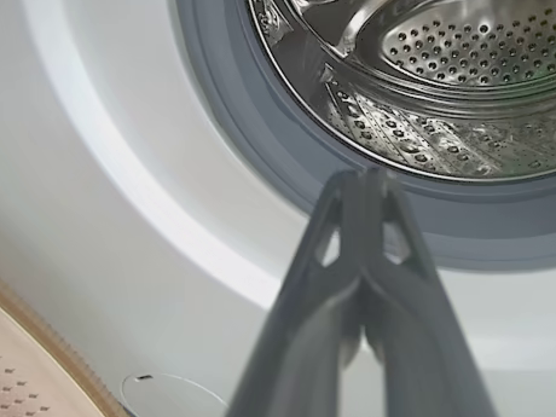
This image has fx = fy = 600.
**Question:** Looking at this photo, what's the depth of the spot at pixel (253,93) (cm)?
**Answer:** Roughly 38 cm from the viewpoint.

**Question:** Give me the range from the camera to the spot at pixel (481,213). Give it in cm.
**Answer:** 41 cm.

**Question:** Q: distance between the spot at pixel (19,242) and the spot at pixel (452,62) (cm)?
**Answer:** The distance is about 52 cm.

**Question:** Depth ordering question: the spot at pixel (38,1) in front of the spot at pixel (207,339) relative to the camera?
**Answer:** yes

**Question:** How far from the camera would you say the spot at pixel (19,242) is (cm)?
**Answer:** Close to 49 cm.

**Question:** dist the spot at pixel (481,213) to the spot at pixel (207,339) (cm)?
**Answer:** Around 24 cm.

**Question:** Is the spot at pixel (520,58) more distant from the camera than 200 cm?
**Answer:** no

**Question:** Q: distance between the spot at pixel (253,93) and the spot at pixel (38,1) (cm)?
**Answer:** approx 13 cm

